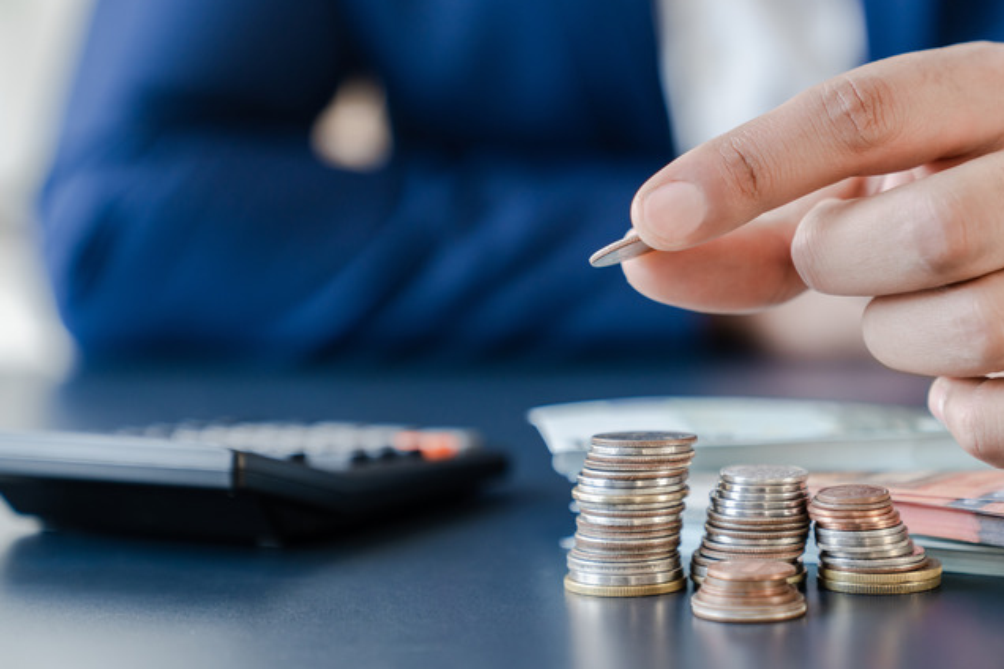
Based on the photo, the length of the gold-rimmed coin near (886, 578) is estimated at 27 mm.
From the lens, the gold-rimmed coin near (886, 578) is about 371 mm away.
